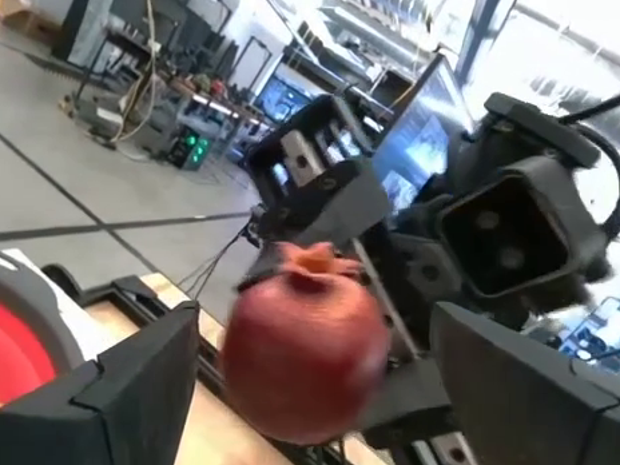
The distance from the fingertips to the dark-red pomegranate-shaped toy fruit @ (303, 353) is 9 millimetres.
